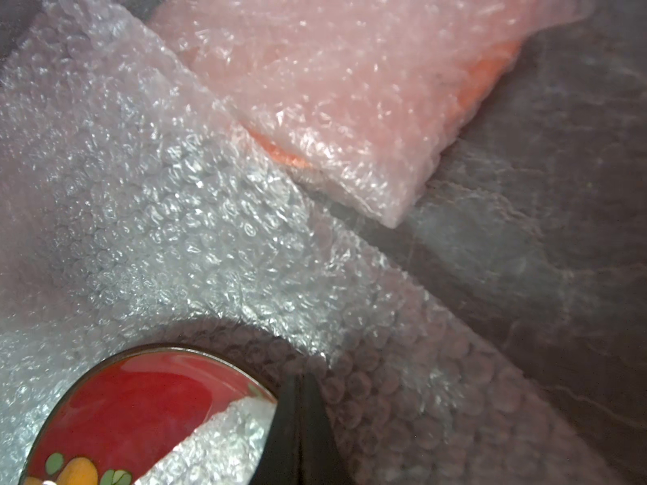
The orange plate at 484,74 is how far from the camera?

9.8 cm

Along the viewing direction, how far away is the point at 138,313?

13.5 cm

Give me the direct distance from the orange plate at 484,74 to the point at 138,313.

18.1 cm

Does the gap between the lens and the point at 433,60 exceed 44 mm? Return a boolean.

True

